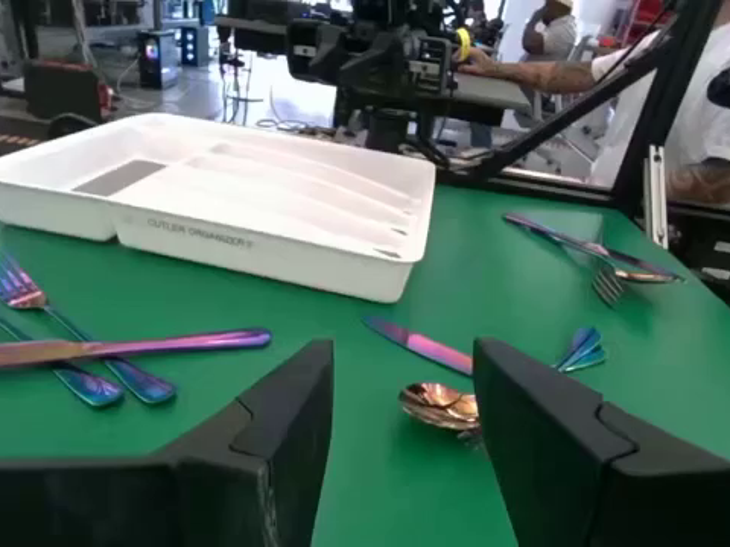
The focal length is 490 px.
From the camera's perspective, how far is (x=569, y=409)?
7.2 centimetres

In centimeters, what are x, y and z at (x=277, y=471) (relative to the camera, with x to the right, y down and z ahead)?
(-1.1, 2.4, 6.0)

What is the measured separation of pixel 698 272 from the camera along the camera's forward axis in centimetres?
79.2

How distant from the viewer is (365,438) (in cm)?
29.0

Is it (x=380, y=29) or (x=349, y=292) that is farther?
(x=380, y=29)

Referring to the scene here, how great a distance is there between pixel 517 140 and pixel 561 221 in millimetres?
149

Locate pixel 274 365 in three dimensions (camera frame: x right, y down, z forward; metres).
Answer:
(-0.062, 0.063, 0.336)

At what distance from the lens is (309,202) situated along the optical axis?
1.688 ft

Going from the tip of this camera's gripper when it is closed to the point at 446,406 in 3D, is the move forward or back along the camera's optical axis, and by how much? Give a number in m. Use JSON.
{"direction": "forward", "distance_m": 0.188}

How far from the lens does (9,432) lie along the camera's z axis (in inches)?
10.17

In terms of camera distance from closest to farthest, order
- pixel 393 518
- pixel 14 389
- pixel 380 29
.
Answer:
pixel 393 518
pixel 14 389
pixel 380 29

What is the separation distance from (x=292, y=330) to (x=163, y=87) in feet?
16.748

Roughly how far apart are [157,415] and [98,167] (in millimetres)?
403

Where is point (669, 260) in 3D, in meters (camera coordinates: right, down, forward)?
(0.375, -0.016, 0.602)

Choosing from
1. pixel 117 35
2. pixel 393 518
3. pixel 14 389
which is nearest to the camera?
pixel 393 518

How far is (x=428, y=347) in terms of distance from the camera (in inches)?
14.88

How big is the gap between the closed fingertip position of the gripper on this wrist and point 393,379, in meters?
0.239

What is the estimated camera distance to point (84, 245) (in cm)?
44.2

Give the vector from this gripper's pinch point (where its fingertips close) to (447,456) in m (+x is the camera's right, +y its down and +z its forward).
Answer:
(0.038, 0.087, 0.177)

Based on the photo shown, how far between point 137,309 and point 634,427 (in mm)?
368

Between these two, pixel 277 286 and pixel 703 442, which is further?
pixel 277 286

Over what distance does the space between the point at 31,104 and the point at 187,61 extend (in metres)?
2.057

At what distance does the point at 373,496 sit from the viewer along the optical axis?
256 mm

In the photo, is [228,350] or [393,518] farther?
[228,350]

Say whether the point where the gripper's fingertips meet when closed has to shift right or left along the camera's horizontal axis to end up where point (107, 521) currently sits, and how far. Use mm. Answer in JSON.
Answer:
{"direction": "left", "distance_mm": 29}

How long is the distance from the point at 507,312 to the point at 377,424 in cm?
19.3

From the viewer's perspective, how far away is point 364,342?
0.373 meters
